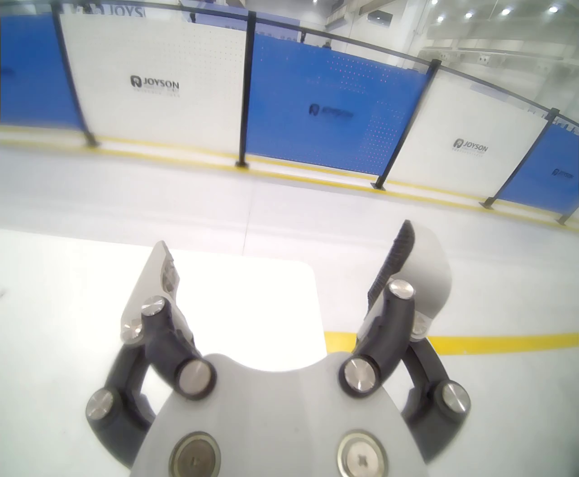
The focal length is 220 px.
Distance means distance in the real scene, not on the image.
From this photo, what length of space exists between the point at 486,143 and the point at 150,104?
319.2cm

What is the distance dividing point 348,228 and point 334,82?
1.205m

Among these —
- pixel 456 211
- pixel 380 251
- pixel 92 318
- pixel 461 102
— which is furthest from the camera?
pixel 456 211

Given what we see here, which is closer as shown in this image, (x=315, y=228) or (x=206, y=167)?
(x=315, y=228)

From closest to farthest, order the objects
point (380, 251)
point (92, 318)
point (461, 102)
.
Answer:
point (92, 318) → point (380, 251) → point (461, 102)

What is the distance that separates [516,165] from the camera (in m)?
2.152

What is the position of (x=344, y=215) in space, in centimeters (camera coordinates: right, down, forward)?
(49.1, -12.9, 177.7)

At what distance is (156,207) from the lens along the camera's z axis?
4.945 feet

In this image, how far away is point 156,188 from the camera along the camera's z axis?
1.649 m

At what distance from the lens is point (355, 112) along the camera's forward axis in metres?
1.871

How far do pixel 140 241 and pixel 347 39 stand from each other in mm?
2057

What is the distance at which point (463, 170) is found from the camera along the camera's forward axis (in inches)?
87.75

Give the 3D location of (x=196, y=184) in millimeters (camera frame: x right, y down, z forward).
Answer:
(-710, -371, 1748)

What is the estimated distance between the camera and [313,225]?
5.291 feet

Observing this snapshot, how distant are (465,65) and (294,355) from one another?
2755 mm

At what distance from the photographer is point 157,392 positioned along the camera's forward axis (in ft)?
0.938

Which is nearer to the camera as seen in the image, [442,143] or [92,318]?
[92,318]

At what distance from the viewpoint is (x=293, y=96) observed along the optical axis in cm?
179.9

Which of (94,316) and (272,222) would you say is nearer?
(94,316)

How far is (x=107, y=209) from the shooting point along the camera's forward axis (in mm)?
1422

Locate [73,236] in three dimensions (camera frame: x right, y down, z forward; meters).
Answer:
(-1.235, 0.033, 1.221)

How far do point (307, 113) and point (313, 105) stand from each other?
0.245 ft

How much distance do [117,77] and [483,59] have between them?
10.448 ft
